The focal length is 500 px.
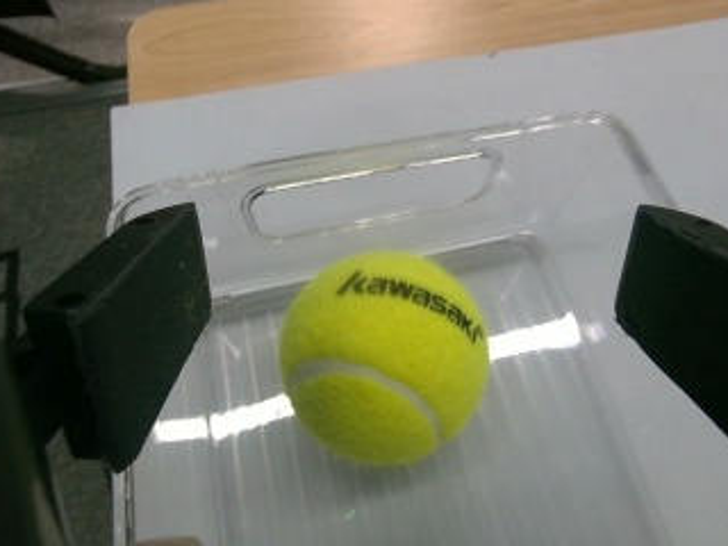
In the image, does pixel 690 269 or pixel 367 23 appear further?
pixel 367 23

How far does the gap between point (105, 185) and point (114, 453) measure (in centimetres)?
110.3

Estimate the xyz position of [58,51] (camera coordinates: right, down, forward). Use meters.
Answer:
(-0.649, -0.472, 1.066)

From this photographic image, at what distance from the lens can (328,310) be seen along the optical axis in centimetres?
14.6

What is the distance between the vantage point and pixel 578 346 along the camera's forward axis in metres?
0.193

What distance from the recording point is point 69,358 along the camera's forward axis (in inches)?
2.57

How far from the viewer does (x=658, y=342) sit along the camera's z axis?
0.085m

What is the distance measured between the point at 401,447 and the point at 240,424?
0.066 m

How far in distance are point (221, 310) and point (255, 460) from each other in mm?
60

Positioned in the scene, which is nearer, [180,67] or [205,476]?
[205,476]

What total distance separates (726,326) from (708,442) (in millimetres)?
142

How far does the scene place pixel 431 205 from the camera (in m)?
0.220

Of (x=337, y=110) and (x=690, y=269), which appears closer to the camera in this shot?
(x=690, y=269)

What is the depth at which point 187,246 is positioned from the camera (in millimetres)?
91

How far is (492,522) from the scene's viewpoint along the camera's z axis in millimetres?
166

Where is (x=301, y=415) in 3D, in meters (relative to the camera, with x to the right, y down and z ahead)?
(-0.019, 0.044, 0.154)

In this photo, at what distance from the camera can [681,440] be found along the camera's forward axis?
0.586ft
